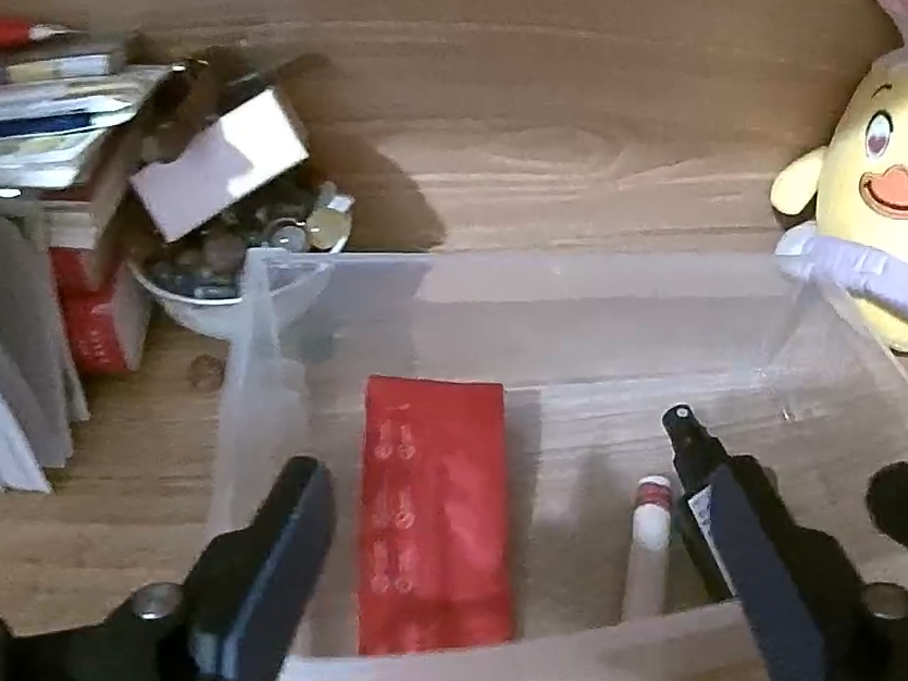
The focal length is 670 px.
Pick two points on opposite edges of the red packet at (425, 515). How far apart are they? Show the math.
Real size ≈ 5.4 cm
Endpoints: (360, 515), (506, 515)
Size in the image = 506 − 360 = 146 px
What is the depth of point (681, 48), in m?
0.355
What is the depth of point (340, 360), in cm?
28.1
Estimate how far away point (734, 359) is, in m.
0.337
